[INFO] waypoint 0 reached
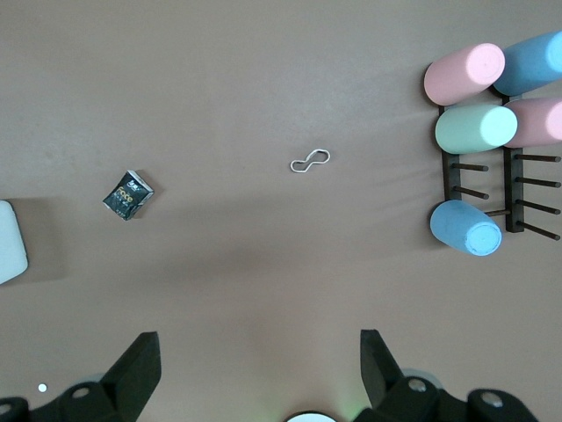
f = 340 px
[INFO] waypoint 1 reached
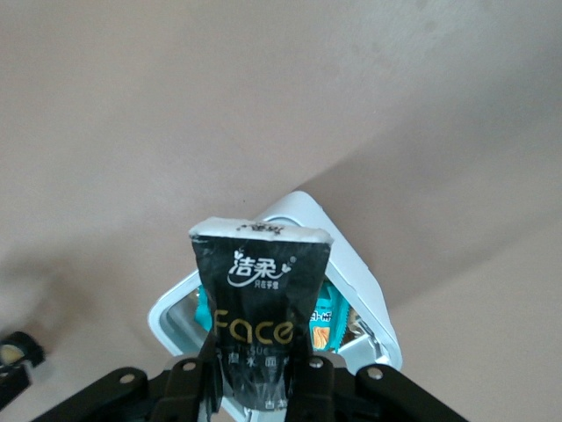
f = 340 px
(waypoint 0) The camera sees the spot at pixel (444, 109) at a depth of 22 inches.
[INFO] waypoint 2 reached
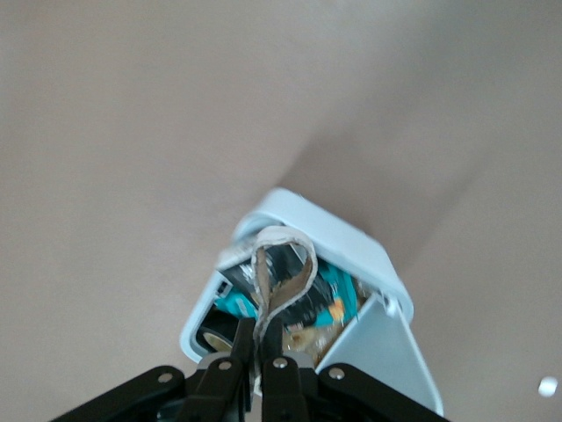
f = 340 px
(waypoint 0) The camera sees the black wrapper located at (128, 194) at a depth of 23 inches.
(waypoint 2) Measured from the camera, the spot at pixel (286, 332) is 11 inches away.
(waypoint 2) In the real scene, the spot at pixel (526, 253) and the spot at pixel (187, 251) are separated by 14 inches, point to point.
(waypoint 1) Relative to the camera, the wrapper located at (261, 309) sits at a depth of 4 inches.
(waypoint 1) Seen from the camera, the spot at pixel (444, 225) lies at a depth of 13 inches.
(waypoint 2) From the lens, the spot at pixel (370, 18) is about 12 inches away.
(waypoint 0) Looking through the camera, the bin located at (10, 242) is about 23 inches away.
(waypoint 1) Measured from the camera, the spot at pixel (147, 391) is 4 inches away.
